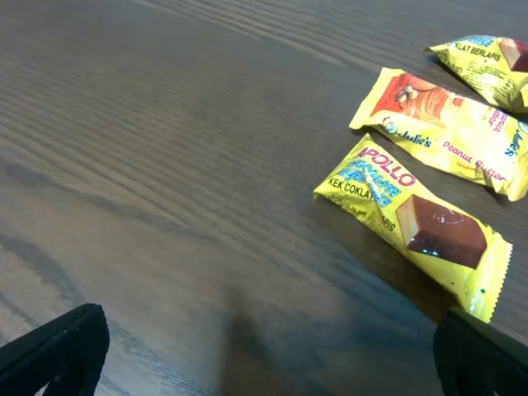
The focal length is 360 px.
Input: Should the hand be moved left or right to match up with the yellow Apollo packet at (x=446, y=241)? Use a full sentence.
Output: The yellow Apollo packet at (x=446, y=241) lies to the gripper's right.
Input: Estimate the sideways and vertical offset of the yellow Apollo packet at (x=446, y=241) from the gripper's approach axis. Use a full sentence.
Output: Aligning the claw with the yellow Apollo packet at (x=446, y=241) in the gripper's frame takes 0.092 meters right and 0.028 meters down.
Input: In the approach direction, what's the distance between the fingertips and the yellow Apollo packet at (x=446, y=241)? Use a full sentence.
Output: For the fingertips to be even with the yellow Apollo packet at (x=446, y=241), the arm must advance 0.084 meters.
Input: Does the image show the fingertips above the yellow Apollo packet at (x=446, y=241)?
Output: No.
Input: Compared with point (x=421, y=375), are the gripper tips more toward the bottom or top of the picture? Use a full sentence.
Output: The gripper tips are closer to the top edge than point (x=421, y=375).
